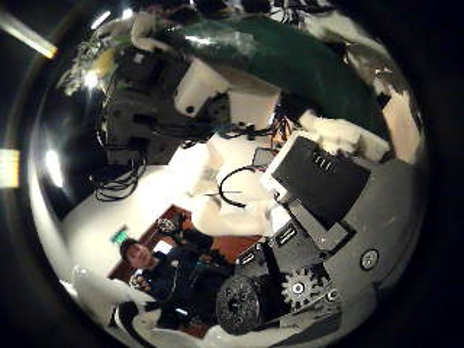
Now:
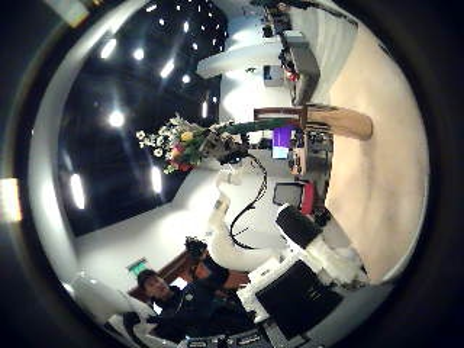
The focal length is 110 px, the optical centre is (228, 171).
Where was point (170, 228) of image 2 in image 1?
[147, 191]
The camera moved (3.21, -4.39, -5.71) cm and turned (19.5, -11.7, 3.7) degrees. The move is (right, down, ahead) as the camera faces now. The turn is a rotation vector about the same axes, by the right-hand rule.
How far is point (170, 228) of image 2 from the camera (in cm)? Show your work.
Same point in image 1: (147, 191)
Lens distortion: too large to triangulate
Estimated depth ≈ 199.2 cm
